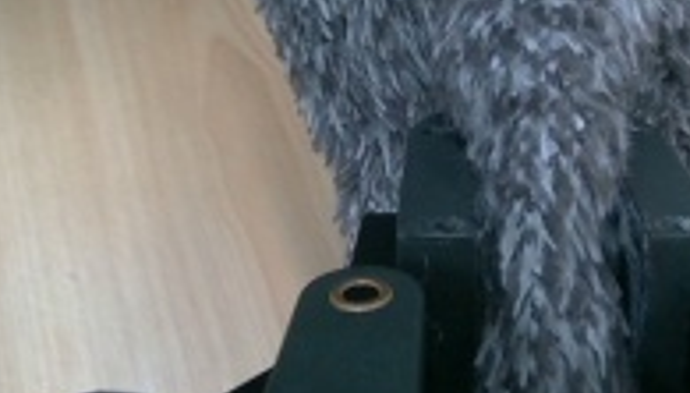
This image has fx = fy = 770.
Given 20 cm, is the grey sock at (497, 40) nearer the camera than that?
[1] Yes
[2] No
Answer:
[1]
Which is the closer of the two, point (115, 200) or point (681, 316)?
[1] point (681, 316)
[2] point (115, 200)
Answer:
[1]
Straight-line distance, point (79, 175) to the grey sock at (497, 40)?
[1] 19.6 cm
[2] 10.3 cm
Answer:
[1]
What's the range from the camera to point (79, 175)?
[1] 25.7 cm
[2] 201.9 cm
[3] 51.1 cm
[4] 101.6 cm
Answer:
[1]
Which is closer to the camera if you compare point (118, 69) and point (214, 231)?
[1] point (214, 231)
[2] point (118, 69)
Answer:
[1]
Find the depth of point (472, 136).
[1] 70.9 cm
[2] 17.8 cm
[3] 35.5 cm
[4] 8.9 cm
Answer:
[4]
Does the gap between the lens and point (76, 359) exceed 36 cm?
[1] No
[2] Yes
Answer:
[1]
